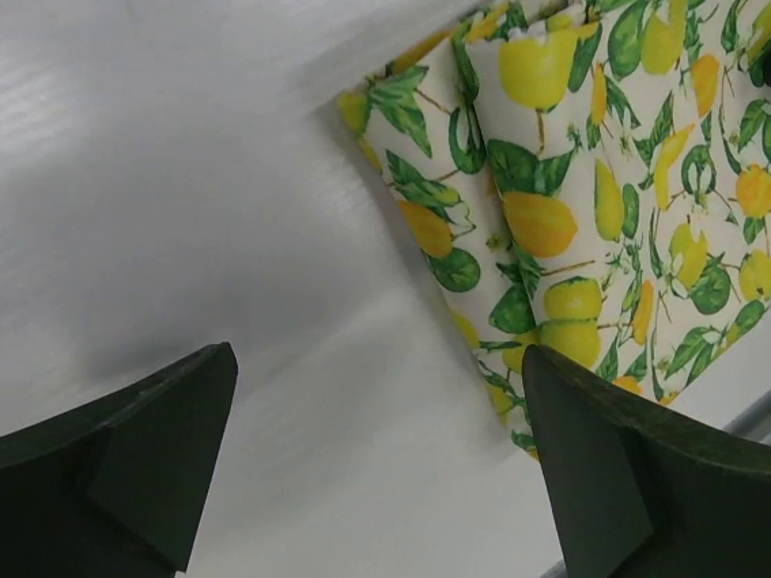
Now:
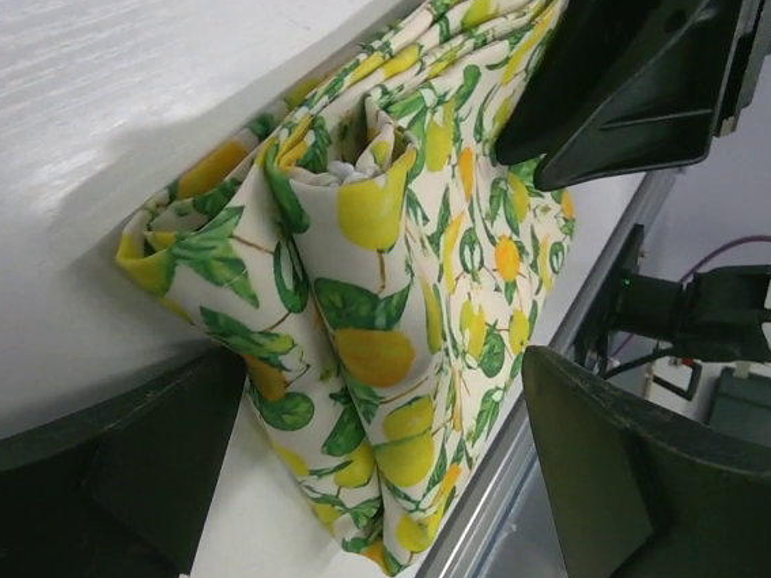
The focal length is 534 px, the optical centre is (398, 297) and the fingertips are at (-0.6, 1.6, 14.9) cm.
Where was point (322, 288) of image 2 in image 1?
[492, 151]
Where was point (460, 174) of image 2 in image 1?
[692, 83]
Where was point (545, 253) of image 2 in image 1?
out of view
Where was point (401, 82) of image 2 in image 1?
out of view
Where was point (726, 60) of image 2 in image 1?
out of view
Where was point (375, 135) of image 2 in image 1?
[561, 11]
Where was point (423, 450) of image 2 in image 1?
[586, 340]
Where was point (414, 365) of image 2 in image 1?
[576, 240]
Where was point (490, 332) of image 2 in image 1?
[711, 264]
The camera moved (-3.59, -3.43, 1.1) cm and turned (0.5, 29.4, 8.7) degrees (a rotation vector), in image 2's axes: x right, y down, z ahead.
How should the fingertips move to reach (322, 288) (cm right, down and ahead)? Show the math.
Same point in image 1: (492, 151)
Lens distortion: small
Without the rotation = (492, 151) rotated by (-0.5, -29.4, -8.7) degrees = (186, 157)
Disparity in x = 186 − 322 = -136 px
Pixels from centre = 186 − 398 = -212 px
Depth = (focal length × move right − pixels from centre × move ahead) / disparity = (534 × (-3.59) − (-212) × 1.1) / (-136) = (-1917.06 − (-233.2)) / (-136) = -1683.86 / (-136) = 12.4 cm
Right of the camera = (x − centre x) × depth / focal length = (322 − 398) × 12.4 / 534 = -1.8 cm
Down from the camera = (y − centre y) × depth / focal length = (288 − 297) × 12.4 / 534 = -0.2 cm
Offset = (right, down, depth) − fingertips = (-1.8, -0.2, 12.4) − (-0.6, 1.6, 14.9) = (-1.2, -1.8, -2.5) cm
Is that point where the fingertips would close? no
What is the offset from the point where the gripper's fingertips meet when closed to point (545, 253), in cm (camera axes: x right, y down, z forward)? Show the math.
Same point in image 1: out of view, so can't triangulate
Depth by eye ≈ 30.3 cm
Right of the camera = (x − centre x) × depth / focal length = (545 − 398) × 30.3 / 534 = 8.3 cm
Down from the camera = (y − centre y) × depth / focal length = (253 − 297) × 30.3 / 534 = -2.5 cm
Offset = (right, down, depth) − fingertips = (8.3, -2.5, 30.3) − (-0.6, 1.6, 14.9) = (8.9, -4.1, 15.4) cm
Is that point where the fingertips would close? no
